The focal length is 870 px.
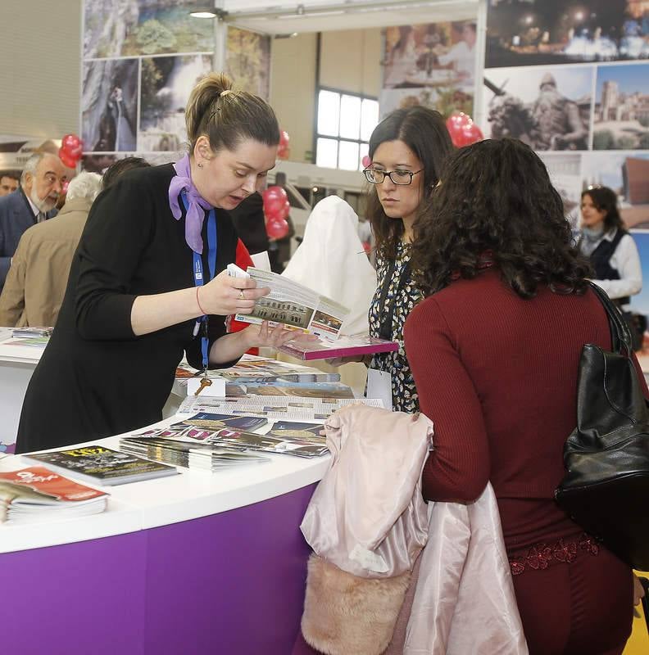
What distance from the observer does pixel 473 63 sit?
12477mm

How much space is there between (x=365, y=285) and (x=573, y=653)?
9.53ft

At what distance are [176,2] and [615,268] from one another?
3.96 meters

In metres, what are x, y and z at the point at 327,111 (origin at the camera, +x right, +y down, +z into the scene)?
(0.04, -3.24, 13.11)

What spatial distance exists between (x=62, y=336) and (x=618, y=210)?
370 centimetres

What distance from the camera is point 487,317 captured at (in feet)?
5.11

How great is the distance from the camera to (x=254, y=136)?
7.10 feet

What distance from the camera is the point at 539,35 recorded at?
16.9ft

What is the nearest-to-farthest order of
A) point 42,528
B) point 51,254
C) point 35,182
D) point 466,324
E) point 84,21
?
1. point 42,528
2. point 466,324
3. point 51,254
4. point 35,182
5. point 84,21

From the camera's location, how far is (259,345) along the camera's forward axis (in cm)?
253

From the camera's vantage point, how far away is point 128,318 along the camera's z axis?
79.2 inches

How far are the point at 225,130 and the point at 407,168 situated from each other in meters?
0.68

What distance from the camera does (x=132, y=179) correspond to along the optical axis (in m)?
2.12

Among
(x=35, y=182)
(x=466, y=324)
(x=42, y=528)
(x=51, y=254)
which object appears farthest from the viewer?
(x=35, y=182)

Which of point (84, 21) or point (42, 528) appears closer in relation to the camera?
point (42, 528)

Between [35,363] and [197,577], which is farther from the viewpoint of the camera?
[35,363]

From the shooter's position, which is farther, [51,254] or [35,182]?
[35,182]

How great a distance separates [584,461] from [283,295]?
3.14 ft

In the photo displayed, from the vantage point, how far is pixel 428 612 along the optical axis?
165cm

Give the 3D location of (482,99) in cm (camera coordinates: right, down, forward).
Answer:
(97, -140, 537)

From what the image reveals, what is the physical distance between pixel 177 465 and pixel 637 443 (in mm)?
860

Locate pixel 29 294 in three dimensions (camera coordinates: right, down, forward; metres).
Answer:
(-1.54, -0.17, 4.57)

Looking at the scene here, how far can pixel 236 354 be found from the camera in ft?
8.30
